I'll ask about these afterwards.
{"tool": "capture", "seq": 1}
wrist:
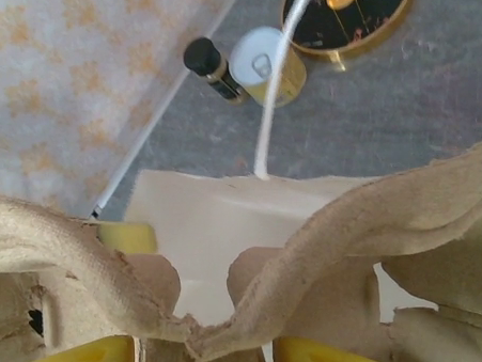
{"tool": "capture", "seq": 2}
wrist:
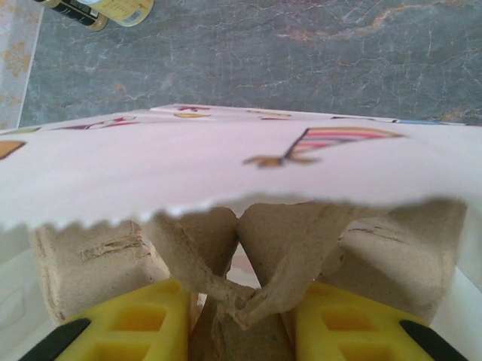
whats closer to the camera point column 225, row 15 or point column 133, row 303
point column 133, row 303
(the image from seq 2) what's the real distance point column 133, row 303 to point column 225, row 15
33.7 centimetres
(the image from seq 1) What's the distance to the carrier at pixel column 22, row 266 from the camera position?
8.0 centimetres
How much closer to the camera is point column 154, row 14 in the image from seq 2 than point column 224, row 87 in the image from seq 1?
16.6 centimetres
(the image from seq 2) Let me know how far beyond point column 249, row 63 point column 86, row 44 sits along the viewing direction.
7.8 centimetres
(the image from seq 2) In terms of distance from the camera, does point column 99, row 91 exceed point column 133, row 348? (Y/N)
Y
